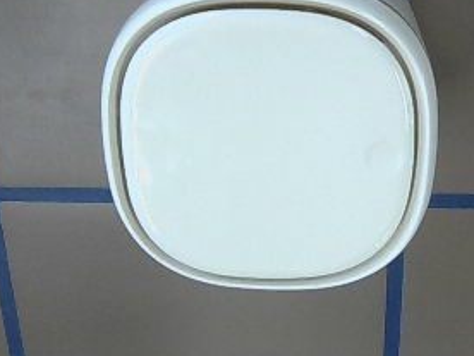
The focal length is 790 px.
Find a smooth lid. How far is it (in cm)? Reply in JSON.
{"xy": [267, 117], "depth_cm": 30.0}
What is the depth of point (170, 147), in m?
0.305
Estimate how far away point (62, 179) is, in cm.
46.5
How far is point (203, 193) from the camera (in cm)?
31.2
